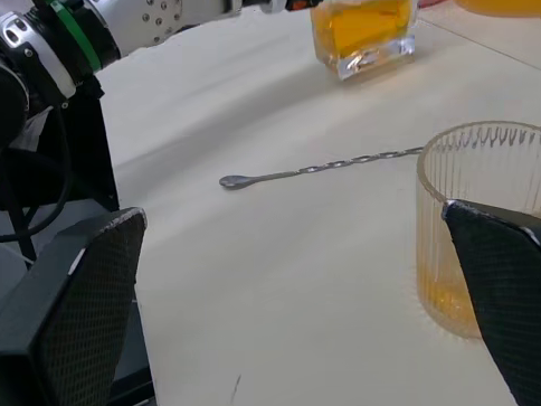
range to the surface at x=538, y=186 (cm) ... 20.9
front-most of the surface at x=252, y=49, the surface at x=243, y=258 ... surface at x=243, y=258
depth at the surface at x=411, y=115 (cm) ... 38.6
depth to the surface at x=540, y=328 (cm) ... 7.2
camera proximity the surface at x=157, y=149 vs the surface at x=339, y=373 ... surface at x=339, y=373
